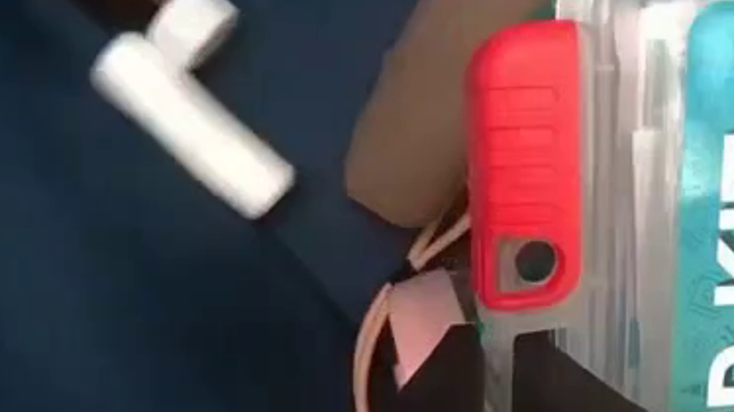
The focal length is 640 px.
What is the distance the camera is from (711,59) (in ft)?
0.289

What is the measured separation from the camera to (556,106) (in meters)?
0.090

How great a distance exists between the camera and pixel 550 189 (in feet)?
0.299

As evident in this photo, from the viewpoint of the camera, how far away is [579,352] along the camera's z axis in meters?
0.094
